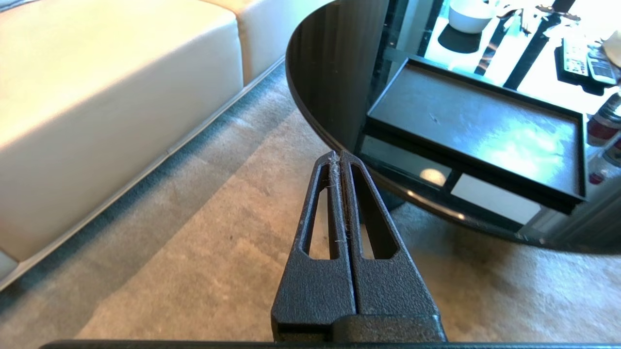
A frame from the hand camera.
How far is the point at (x=499, y=148) from where the picture was taken? I need it in inches. Answer in a sentence.
Relative to the camera, the point at (x=499, y=148) sits at a depth of 21.2 in.
Depth of the point at (x=455, y=320) from the viewer? I need it in inches. Answer in a sentence.
Measured from the camera, the point at (x=455, y=320) is 30.9 in away.
Checking: how far is the point at (x=188, y=162) from my camera right now? I need it in inches. Answer in a sentence.
The distance between the lens and the point at (x=188, y=162) is 43.0 in.
what's the gap in depth from the point at (x=93, y=116) to the point at (x=263, y=248)
I need it in inches. Answer in a sentence.
The camera's distance to the point at (x=263, y=248) is greater than its distance to the point at (x=93, y=116) by 9.2 in.
Quick one: the point at (x=281, y=53) nearer the lens than the point at (x=38, y=331)?
No.
Estimate the true distance between the point at (x=38, y=331) and the point at (x=281, y=53). I need it in inches. Answer in a sentence.
A straight line from the point at (x=38, y=331) to the point at (x=281, y=53) would be 43.9 in long.
